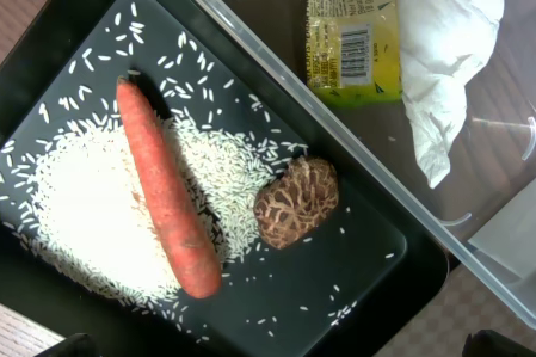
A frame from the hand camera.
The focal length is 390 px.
Quick check: the carrot near <186, 244> wider than 2 inches? Reply YES or NO.
NO
The carrot near <186, 244> — real length? A rough figure will do.
about 5 inches
Please report the distance between the lens and the white napkin near <449, 28>. A rough figure will do.
about 9 inches
How far is it from the white napkin near <449, 28> over to the carrot near <186, 244>? A rough figure will do.
about 8 inches
Guess how far the carrot near <186, 244> is from the lens. A rough figure will do.
about 9 inches
